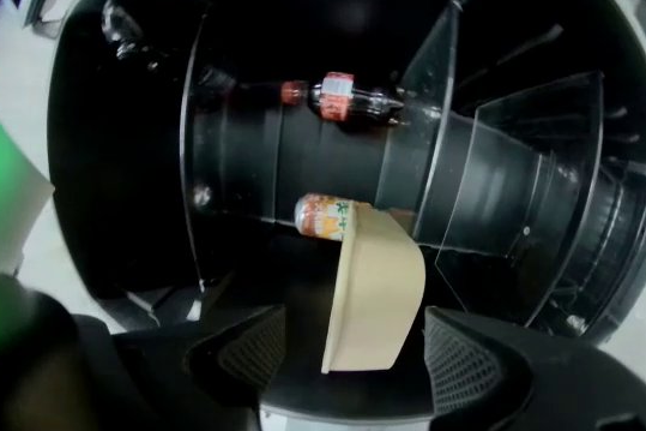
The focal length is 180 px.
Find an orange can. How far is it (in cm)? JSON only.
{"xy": [324, 216], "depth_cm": 25.3}
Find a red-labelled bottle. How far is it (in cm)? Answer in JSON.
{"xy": [342, 96], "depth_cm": 19.9}
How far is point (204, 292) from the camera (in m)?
0.175
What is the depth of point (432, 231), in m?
0.377
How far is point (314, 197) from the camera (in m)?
0.263
